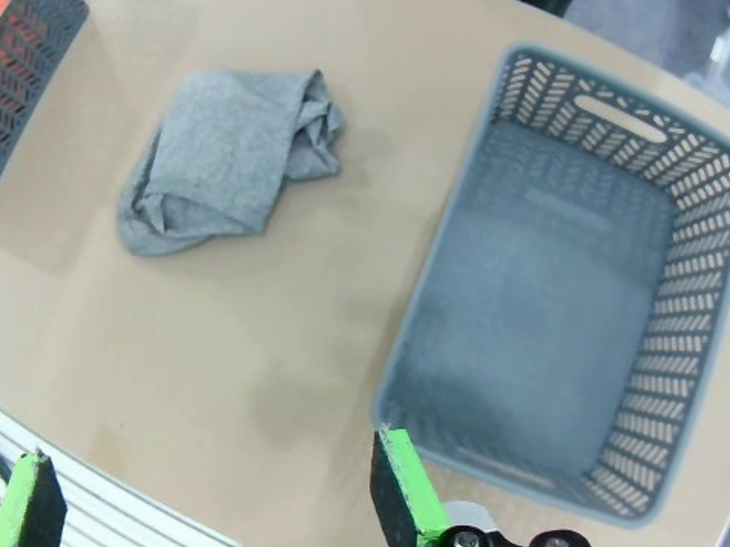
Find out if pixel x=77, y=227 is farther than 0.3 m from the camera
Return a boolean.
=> true
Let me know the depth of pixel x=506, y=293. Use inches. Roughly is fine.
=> 19
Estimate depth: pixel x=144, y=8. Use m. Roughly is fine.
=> 0.53
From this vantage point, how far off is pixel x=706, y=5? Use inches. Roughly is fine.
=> 56
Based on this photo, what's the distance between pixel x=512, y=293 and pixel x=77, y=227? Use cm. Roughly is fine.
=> 42
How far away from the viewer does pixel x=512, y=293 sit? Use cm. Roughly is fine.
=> 47
